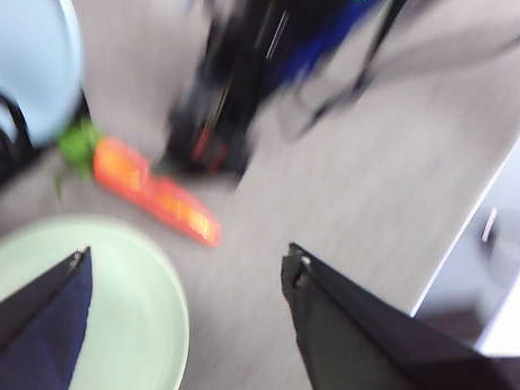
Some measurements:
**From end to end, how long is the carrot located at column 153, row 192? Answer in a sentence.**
It's 14.4 centimeters long.

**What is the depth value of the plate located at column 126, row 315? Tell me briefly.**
Maybe 42.5 centimeters.

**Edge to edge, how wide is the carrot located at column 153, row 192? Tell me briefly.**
Around 3.9 centimeters, I'd say.

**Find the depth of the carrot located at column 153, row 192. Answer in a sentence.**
The camera is 47.5 centimeters from the carrot located at column 153, row 192.

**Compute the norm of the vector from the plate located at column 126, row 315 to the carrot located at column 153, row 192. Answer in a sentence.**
They're about 11.3 centimeters apart.

